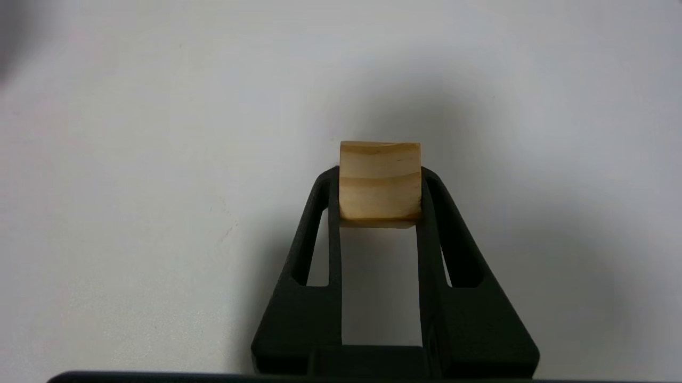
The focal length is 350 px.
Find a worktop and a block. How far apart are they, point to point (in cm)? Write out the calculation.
Worktop: at (133, 159), depth ≈ 14.6 cm
Block: at (379, 181), depth ≈ 11.9 cm
Gap in the image plane ≈ 10.2 cm
Depth gap = 14.6 - 11.9 = 2.7 cm
Straight-line distance = √(gap in the image plane² + depth gap²) = √(10.2² + 2.7²) = 10.6 cm
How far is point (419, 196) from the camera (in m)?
0.12
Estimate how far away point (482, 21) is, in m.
0.20
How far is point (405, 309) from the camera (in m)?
0.14
